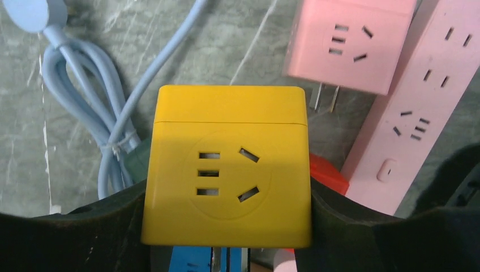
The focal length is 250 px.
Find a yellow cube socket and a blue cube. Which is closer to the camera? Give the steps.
Yellow cube socket: pixel (226, 164), depth ≈ 8.9 cm
Blue cube: pixel (189, 261), depth ≈ 17.5 cm
Depths: 8.9 < 17.5
Closer: yellow cube socket
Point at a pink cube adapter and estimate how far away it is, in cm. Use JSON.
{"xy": [347, 42], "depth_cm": 13.6}
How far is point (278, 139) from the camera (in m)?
0.092
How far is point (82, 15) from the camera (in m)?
0.199
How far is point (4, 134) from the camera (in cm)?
22.7
